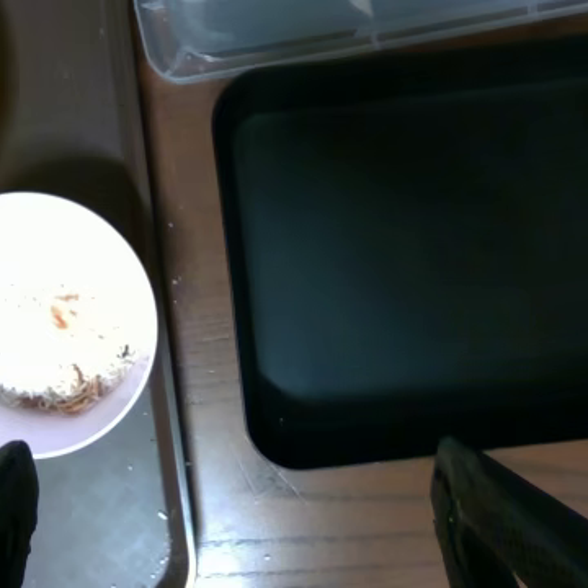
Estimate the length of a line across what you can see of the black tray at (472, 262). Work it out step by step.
Actual span ≈ 20.3 cm
Edge pixels: (479, 52), (523, 443)
Apparent span = √((523 - 479)² + (443 - 52)²) = 393 px
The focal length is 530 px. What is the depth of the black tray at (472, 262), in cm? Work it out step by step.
Distance from the camera = focal length · actual span / apparent span = 530 · 20.3 / 393 = 27.4 cm
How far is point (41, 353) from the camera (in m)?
0.269
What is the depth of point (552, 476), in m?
0.289
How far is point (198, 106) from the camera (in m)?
0.282
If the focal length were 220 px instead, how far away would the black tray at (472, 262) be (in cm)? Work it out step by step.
Distance from the camera = focal length · actual span / apparent span = 220 · 20.3 / 393 = 11.4 cm
